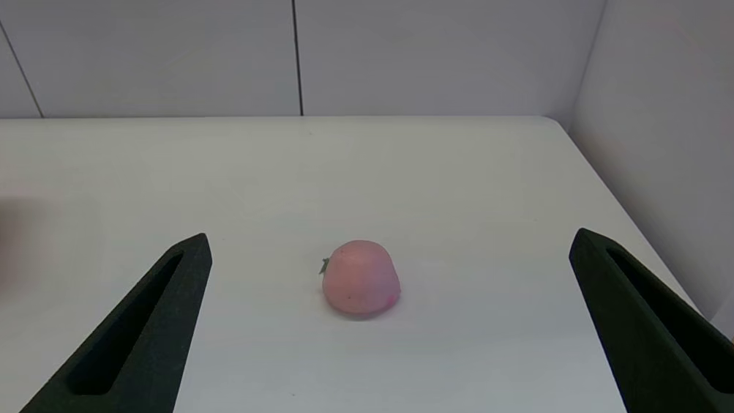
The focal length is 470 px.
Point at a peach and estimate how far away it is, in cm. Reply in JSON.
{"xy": [360, 275], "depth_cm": 35.1}
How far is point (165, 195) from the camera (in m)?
0.537
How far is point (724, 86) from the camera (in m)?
0.408
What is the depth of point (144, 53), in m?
0.652
